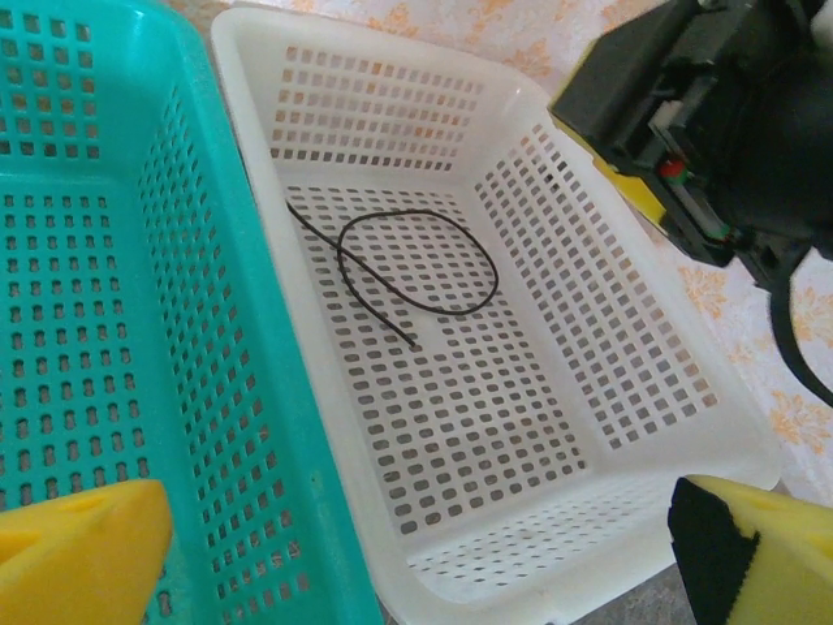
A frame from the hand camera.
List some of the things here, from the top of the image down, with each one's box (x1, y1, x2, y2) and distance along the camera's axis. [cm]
1. teal plastic basket: [0, 0, 380, 625], 27.6 cm
2. white plastic basket: [212, 8, 778, 625], 33.2 cm

